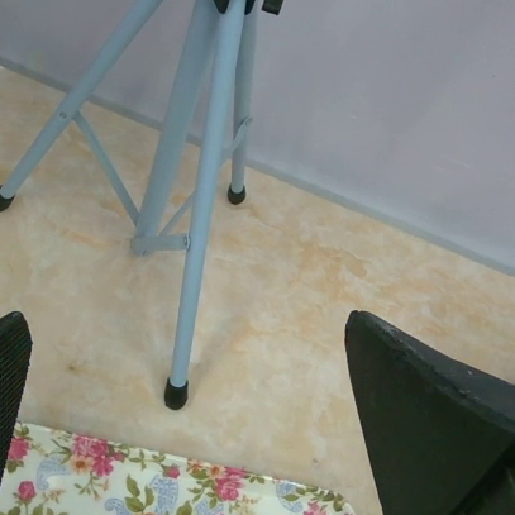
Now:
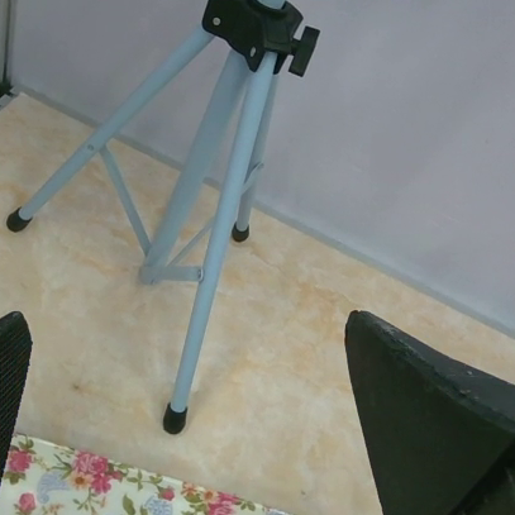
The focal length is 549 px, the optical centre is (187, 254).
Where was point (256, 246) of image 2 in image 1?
[254, 207]
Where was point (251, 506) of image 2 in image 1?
[260, 479]
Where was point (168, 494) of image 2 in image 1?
[173, 472]
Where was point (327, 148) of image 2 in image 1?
[322, 98]
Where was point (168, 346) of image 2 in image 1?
[166, 318]
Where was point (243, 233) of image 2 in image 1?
[239, 195]
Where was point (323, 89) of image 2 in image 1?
[308, 31]
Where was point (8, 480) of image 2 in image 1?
[6, 469]
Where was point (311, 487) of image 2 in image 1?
[324, 454]
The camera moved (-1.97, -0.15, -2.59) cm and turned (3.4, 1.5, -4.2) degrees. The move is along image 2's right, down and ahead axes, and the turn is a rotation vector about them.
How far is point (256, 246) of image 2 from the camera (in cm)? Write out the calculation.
In image 1: (254, 207)
Lens distortion: small
With the camera's turn undone = (254, 207) rotated by (-3.4, -1.5, 4.2) degrees = (241, 244)
Parallax in x = 241 - 256 = -15 px
Pixels from centre = 241 - 187 = 54 px
Depth = (focal length × move right - pixels from centre × move ahead) / parallax = (549 × (-1.97) - 54 × (-2.59)) / (-15) = (-1081.53 - (-139.86)) / (-15) = -941.67 / (-15) = 62.8 cm
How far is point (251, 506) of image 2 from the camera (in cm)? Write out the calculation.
In image 1: (260, 479)
Lens distortion: small
With the camera's turn undone = (260, 479) rotated by (-3.4, -1.5, 4.2) degrees = (229, 522)
Parallax in x = 229 - 251 = -22 px
Pixels from centre = 229 - 187 = 42 px
Depth = (focal length × move right - pixels from centre × move ahead) / parallax = (549 × (-1.97) - 42 × (-2.59)) / (-22) = (-1081.53 - (-108.78)) / (-22) = -972.75 / (-22) = 44.2 cm
